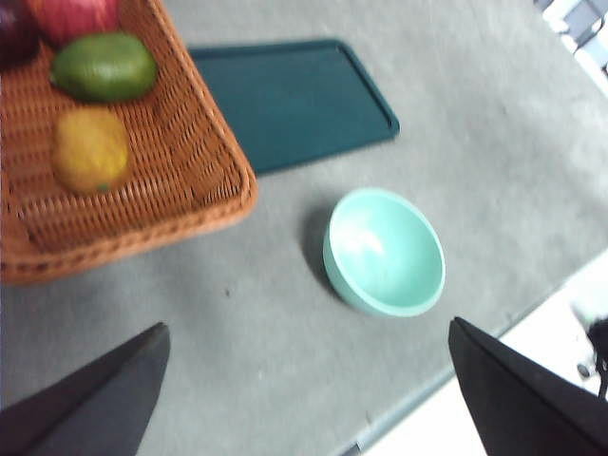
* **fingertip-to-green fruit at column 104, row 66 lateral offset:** Left 167 millimetres.
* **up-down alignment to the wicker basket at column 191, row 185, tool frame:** Down 28 millimetres.
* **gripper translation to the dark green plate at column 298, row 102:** Left 16 millimetres / up 33 millimetres / forward 418 millimetres.
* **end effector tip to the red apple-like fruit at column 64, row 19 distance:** 361 millimetres.
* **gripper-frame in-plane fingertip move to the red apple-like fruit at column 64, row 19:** Left 200 millimetres / up 107 millimetres.
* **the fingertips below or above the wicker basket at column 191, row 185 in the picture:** Below.
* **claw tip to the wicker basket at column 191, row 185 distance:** 292 millimetres.
